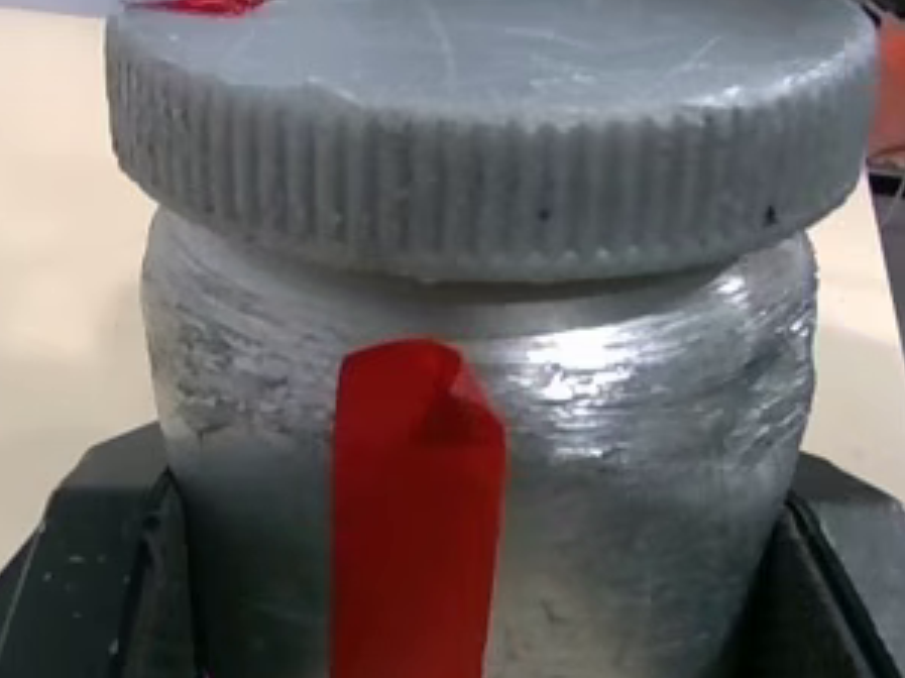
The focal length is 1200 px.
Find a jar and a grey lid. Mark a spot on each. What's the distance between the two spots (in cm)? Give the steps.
Jar: pixel (552, 155), depth ~ 5.9 cm
Grey lid: pixel (443, 104), depth ~ 5.9 cm
Gap across the image ~ 0.6 cm
Depth gap = 5.9 - 5.9 = 0.0 cm
Distance = sqrt(gap across the image**2 + depth gap**2) = sqrt(0.6**2 + 0.0**2) = 0.6 cm
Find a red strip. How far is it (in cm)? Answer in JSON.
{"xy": [416, 434], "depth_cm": 6.4}
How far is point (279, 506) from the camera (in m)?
0.071
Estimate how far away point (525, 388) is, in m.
0.064
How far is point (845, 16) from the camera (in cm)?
7.3
